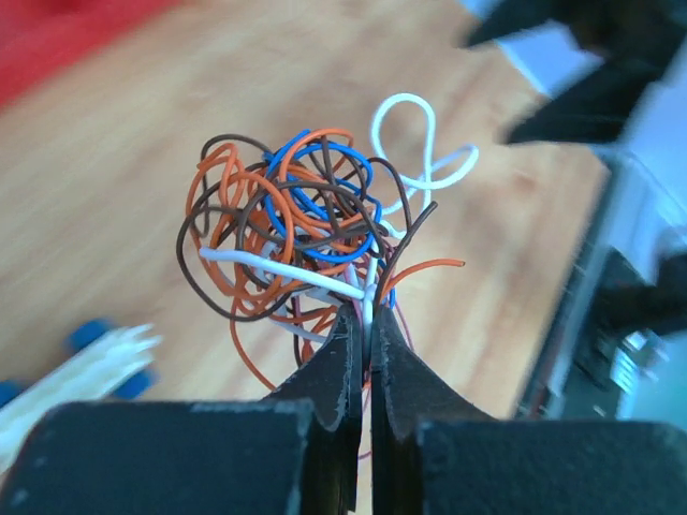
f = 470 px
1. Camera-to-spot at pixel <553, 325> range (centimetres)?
55.5 cm
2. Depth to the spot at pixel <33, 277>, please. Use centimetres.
34.0 cm
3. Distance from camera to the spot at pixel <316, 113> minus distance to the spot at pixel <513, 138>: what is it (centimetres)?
16.7 cm
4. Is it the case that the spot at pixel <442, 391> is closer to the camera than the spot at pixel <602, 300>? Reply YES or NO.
YES
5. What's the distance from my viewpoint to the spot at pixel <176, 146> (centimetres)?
41.0 cm
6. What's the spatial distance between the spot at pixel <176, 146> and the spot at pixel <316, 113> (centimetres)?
14.6 cm
